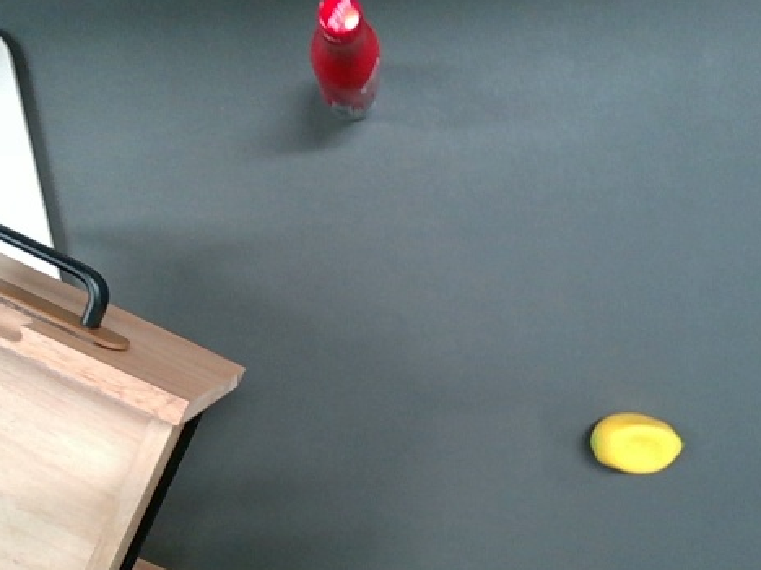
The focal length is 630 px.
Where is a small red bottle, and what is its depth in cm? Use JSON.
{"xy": [345, 46], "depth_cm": 41.3}
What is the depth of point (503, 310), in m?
0.613
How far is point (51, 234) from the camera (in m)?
0.599
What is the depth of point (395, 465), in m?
0.643
